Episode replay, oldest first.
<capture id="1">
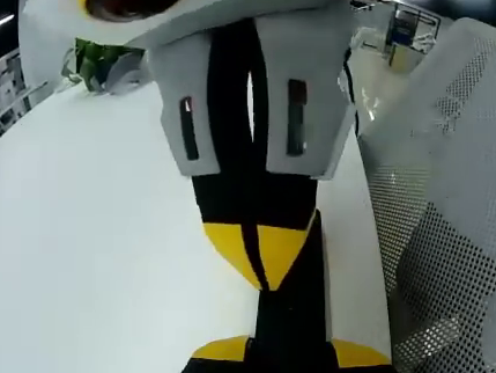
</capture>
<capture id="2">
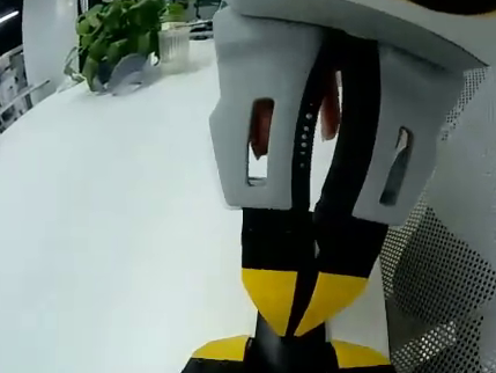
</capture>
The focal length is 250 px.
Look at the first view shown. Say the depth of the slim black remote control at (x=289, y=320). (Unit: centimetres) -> 11.0 centimetres
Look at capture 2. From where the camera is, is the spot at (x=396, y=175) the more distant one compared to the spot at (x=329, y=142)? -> no
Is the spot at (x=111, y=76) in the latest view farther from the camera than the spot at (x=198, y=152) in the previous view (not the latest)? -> yes
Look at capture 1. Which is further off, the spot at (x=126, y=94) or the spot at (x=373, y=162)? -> the spot at (x=126, y=94)
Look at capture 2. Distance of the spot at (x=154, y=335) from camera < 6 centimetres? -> no
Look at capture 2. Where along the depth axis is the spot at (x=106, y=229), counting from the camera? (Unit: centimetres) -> 18.6 centimetres
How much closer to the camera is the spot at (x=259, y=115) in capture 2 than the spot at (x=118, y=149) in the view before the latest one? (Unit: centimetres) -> 20.9 centimetres
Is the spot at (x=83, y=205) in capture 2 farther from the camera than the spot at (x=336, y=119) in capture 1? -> yes
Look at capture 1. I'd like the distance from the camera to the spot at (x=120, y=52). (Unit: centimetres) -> 48.0 centimetres
